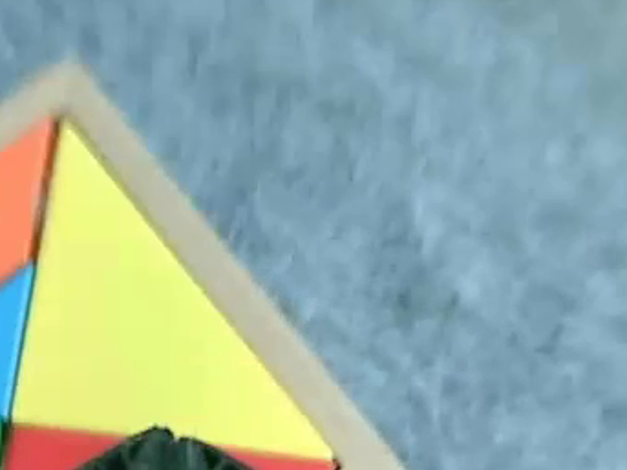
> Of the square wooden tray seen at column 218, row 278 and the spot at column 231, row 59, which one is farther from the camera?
The spot at column 231, row 59
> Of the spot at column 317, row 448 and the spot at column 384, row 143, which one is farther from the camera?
The spot at column 384, row 143
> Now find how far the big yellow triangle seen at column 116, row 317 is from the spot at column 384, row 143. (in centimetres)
Around 7.8 centimetres
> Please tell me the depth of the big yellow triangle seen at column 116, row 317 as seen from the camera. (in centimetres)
Around 17.1 centimetres
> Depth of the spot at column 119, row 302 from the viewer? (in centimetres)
Around 17.3 centimetres
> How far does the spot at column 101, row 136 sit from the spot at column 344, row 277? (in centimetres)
Around 6.4 centimetres
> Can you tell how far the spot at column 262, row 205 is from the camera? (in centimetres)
Around 19.5 centimetres
